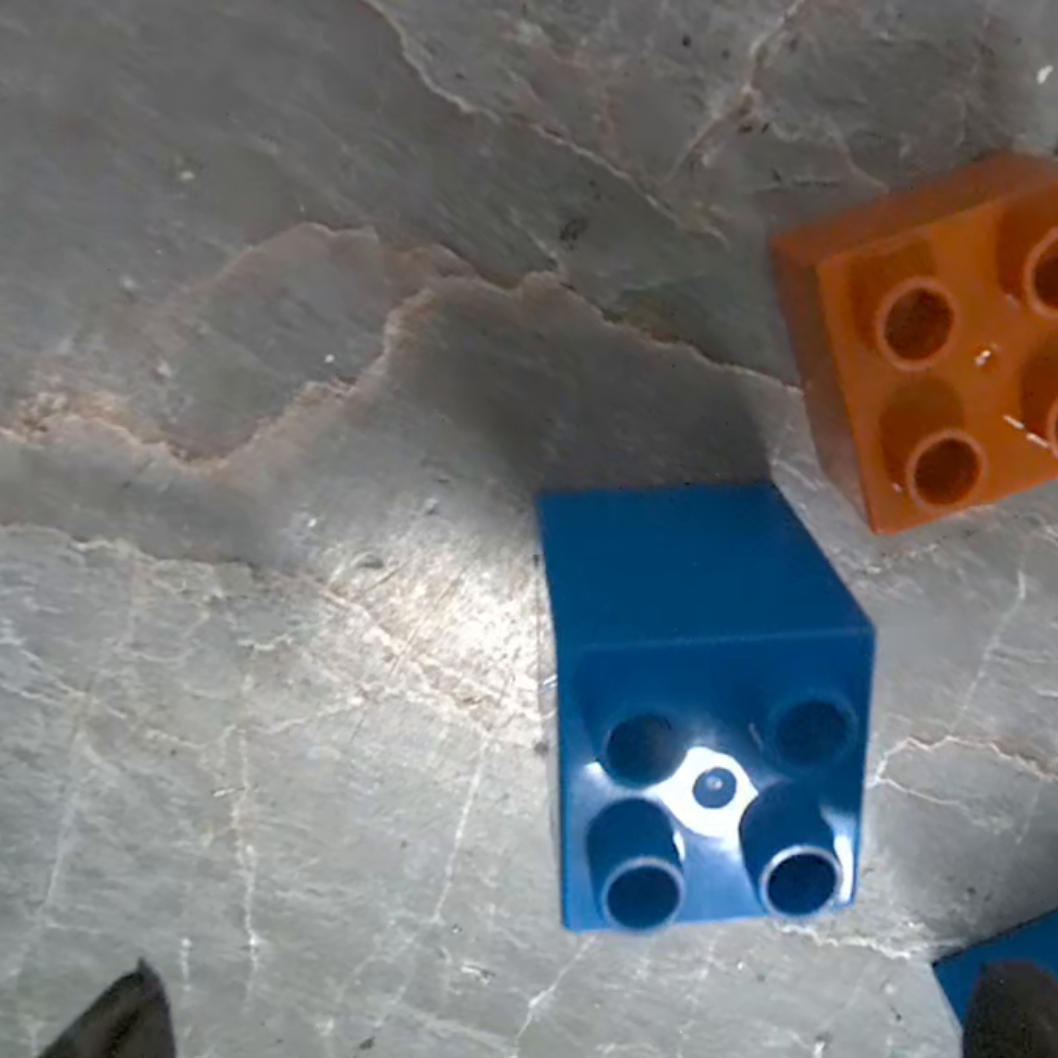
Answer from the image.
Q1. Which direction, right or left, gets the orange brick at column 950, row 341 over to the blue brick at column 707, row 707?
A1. left

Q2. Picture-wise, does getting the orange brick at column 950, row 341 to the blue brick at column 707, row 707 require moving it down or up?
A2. down

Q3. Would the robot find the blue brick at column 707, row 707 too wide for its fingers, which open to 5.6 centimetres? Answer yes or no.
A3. no

